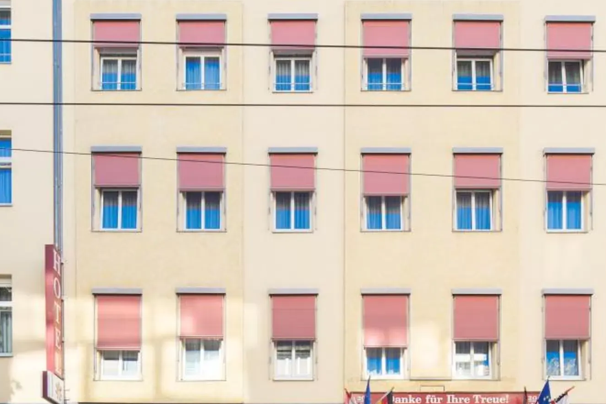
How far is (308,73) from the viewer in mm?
24324

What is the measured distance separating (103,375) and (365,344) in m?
5.86

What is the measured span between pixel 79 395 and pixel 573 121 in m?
12.6

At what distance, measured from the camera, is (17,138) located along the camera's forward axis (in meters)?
23.8

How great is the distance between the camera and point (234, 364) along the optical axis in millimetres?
23545

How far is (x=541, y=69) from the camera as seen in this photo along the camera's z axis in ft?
79.4

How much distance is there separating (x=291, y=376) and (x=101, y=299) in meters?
4.56

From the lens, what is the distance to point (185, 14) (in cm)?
2401

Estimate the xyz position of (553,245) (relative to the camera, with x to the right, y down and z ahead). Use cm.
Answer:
(558, 96, 2389)

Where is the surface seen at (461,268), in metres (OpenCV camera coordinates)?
(3.51, 1.47, 23.78)

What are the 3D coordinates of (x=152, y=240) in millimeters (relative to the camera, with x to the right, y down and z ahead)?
(-3353, 868, 23710)

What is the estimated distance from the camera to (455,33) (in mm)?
24244

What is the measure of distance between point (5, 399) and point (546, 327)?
12011 mm

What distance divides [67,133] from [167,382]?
5.99m

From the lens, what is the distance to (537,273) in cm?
2383

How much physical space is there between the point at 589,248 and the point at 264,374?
7.75 metres

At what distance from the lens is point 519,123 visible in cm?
2407

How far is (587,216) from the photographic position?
2403 centimetres
